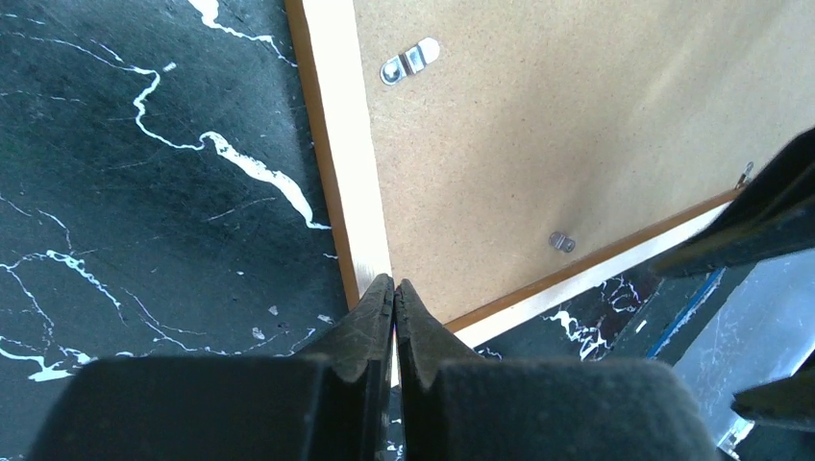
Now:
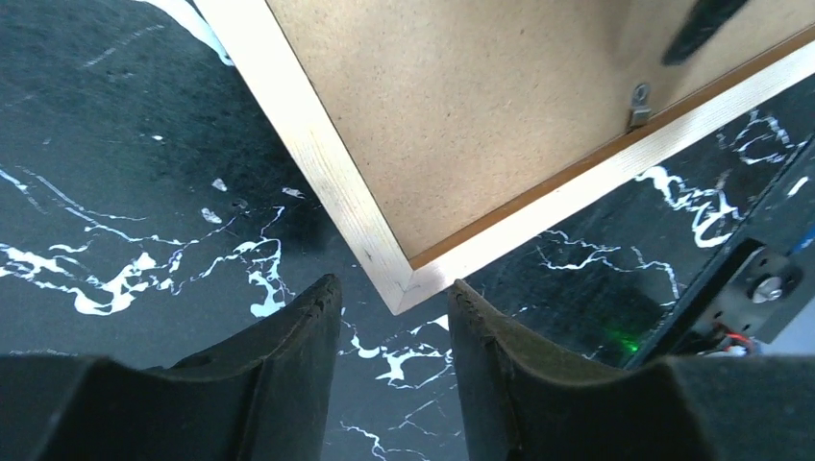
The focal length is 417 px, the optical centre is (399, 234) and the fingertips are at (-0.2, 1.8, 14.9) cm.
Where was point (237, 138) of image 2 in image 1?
[298, 278]
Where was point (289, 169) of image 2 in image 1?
[328, 302]
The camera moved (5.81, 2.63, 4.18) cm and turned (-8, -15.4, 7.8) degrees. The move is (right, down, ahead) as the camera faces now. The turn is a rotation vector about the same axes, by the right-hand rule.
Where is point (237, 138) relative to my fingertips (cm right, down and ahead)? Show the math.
Match in image 1: (298, 278)
Lens distortion: small
With the camera's turn undone = (298, 278) rotated by (8, 15.4, -7.8) degrees = (415, 224)
Disparity in x = 415 - 237 = 178 px
Pixels from centre = 415 - 399 = 16 px
Depth = (focal length · move right - pixels from centre · move ahead) / disparity = (417 · 5.81 - 16 · 4.18) / 178 = (2422.77 - 66.88) / 178 = 2355.89 / 178 = 13.2 cm
Right of the camera = (x - centre x) · depth / focal length = (237 - 399) · 13.2 / 417 = -5.1 cm
Down from the camera = (y - centre y) · depth / focal length = (138 - 234) · 13.2 / 417 = -3.0 cm
Offset = (right, down, depth) - fingertips = (-5.1, -3.0, 13.2) - (-0.2, 1.8, 14.9) = (-4.9, -4.8, -1.7) cm
Would the fingertips close on that exact spot? no
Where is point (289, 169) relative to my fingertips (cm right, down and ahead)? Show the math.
Match in image 1: (328, 302)
Lens distortion: small
With the camera's turn undone = (328, 302) rotated by (8, 15.4, -7.8) degrees = (447, 244)
Disparity in x = 447 - 289 = 158 px
Pixels from centre = 447 - 399 = 48 px
Depth = (focal length · move right - pixels from centre · move ahead) / disparity = (417 · 5.81 - 48 · 4.18) / 158 = (2422.77 - 200.64) / 158 = 2222.13 / 158 = 14.1 cm
Right of the camera = (x - centre x) · depth / focal length = (289 - 399) · 14.1 / 417 = -3.7 cm
Down from the camera = (y - centre y) · depth / focal length = (169 - 234) · 14.1 / 417 = -2.2 cm
Offset = (right, down, depth) - fingertips = (-3.7, -2.2, 14.1) - (-0.2, 1.8, 14.9) = (-3.5, -4.0, -0.8) cm
Would the fingertips close on that exact spot? no
